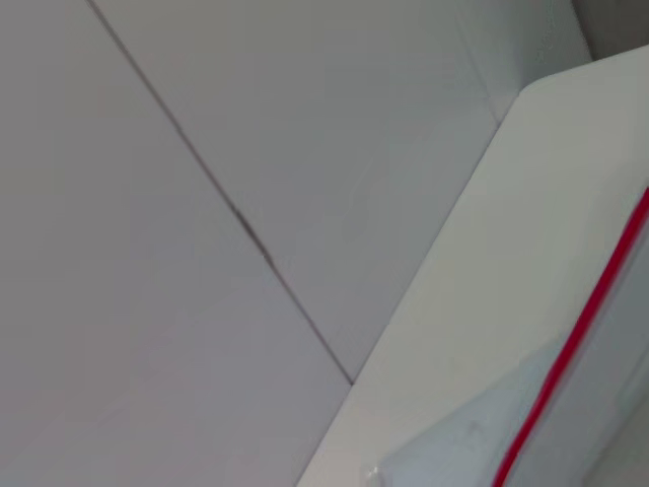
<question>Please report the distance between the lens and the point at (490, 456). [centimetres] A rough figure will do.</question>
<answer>35 cm</answer>
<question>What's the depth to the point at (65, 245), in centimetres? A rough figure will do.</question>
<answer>31 cm</answer>
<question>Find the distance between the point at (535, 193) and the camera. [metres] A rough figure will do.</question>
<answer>0.56 m</answer>
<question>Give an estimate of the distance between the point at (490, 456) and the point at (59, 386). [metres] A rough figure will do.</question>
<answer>0.23 m</answer>
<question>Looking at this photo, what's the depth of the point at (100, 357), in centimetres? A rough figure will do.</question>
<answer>32 cm</answer>
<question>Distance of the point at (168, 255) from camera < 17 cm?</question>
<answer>no</answer>
